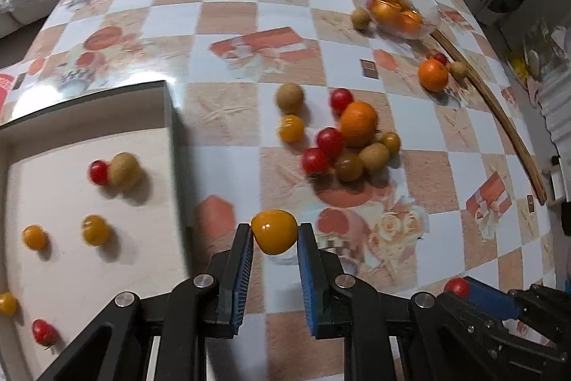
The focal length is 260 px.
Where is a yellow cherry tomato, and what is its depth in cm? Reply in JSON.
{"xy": [274, 231], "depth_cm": 11.3}
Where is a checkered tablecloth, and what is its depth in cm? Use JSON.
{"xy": [231, 15], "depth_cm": 25.7}
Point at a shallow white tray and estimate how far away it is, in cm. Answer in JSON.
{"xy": [78, 132], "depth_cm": 18.5}
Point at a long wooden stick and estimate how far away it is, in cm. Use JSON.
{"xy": [497, 112], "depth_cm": 26.6}
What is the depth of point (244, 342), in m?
0.155
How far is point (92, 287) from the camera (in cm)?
14.4
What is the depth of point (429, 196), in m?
0.214
